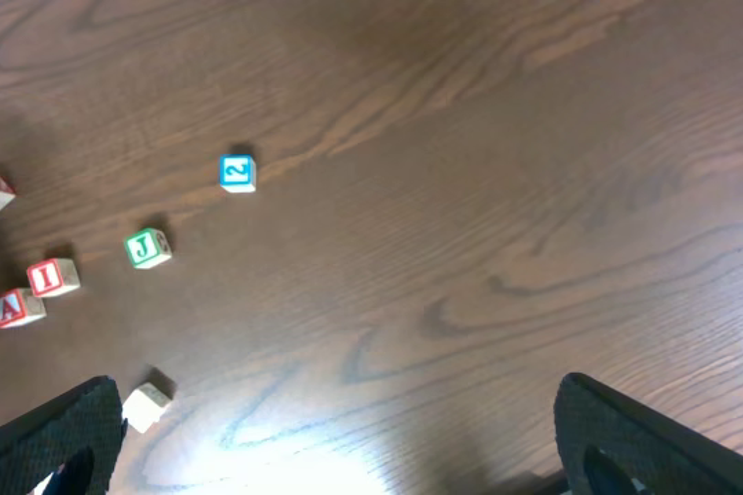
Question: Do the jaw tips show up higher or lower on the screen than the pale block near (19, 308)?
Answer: Lower

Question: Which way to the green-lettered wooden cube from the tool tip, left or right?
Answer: Left

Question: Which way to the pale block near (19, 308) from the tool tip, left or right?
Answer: Left

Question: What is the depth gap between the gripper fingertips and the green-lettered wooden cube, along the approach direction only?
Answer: 31.6 cm

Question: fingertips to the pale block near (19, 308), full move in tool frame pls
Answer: 30.1 cm to the left; 16.0 cm down; 28.7 cm forward

